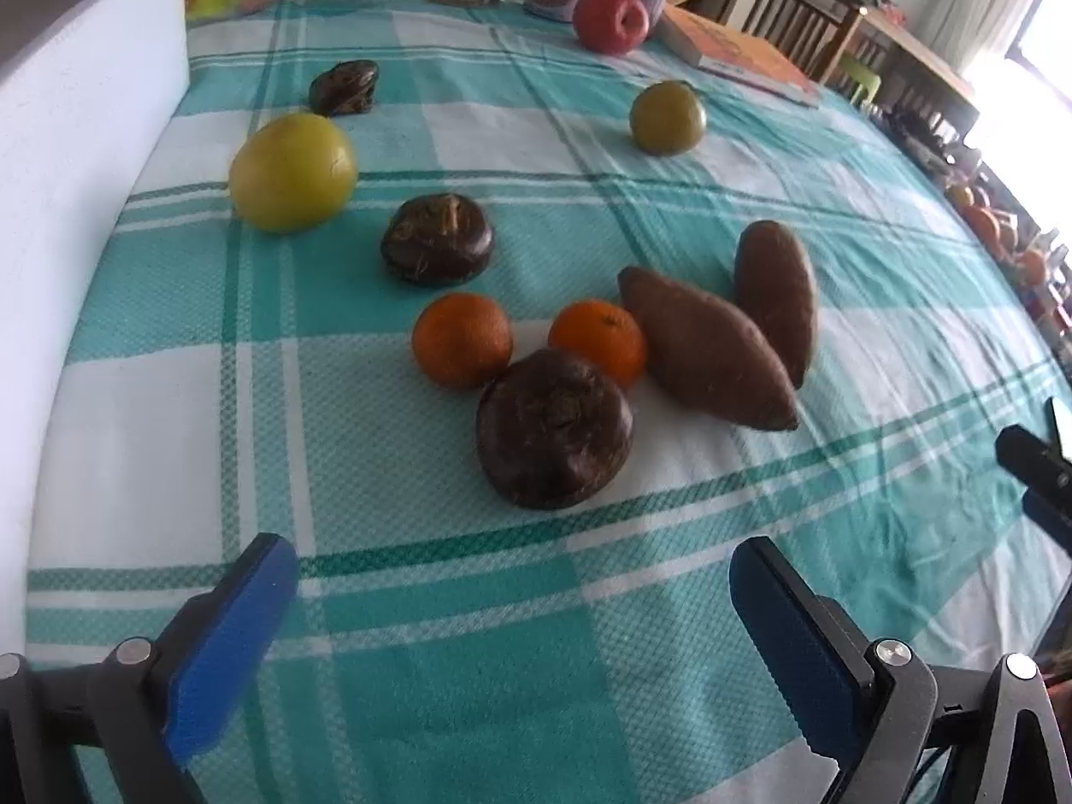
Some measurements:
1. Let me know the depth of the dark brown round fruit located at (x=554, y=421).
Close to 15.2 centimeters.
2. Let me know the depth of the big yellow fruit located at (x=293, y=175).
Close to 17.5 centimeters.
3. Give your best guess for how wide the dark brown round fruit located at (x=554, y=421) is.
It measures about 4.7 centimeters.
